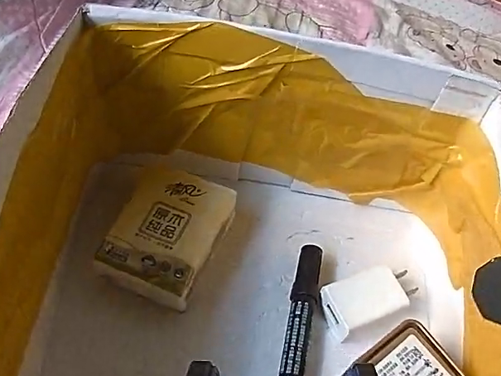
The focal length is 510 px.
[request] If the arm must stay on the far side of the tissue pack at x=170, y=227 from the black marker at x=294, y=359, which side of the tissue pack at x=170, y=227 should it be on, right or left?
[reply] left
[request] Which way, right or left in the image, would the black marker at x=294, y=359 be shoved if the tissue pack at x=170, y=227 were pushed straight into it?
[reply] right
